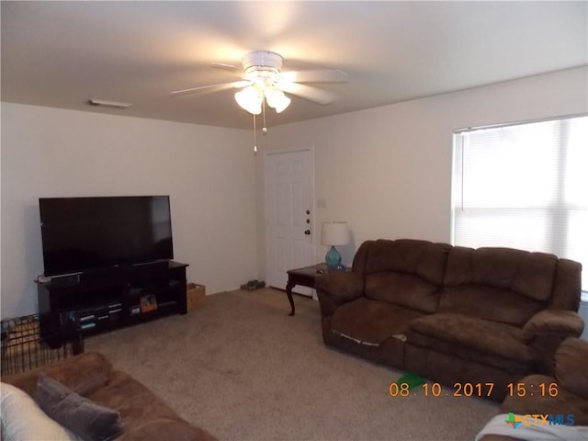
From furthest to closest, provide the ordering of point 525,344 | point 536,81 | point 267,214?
1. point 267,214
2. point 536,81
3. point 525,344

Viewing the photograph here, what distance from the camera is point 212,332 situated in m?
4.06

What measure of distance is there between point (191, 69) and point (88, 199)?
2075mm

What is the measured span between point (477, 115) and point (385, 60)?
1368mm

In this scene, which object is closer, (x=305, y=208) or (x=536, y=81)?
(x=536, y=81)

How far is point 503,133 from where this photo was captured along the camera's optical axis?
11.3 ft

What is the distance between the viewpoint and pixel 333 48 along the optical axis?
7.98ft

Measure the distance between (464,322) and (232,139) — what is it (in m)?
4.03

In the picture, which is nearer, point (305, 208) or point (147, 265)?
point (147, 265)

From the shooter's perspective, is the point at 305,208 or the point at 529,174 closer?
the point at 529,174

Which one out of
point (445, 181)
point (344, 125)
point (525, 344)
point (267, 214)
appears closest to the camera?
point (525, 344)

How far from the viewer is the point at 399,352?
9.98 feet

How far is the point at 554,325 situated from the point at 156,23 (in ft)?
9.63

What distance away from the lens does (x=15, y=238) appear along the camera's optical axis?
390 centimetres

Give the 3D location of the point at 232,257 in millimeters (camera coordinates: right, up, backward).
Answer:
(-920, -560, -5738)

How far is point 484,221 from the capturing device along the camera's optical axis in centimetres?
363

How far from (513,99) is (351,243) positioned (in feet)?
7.42

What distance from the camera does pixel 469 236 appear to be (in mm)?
3744

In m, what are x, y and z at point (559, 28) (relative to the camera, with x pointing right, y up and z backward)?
(1.53, 1.10, -2.19)

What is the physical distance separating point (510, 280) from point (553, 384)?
1195mm

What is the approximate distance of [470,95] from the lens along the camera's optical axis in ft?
11.7

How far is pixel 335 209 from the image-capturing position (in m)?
4.87

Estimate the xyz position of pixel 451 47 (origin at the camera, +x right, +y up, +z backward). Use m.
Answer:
(1.01, 1.11, -2.45)
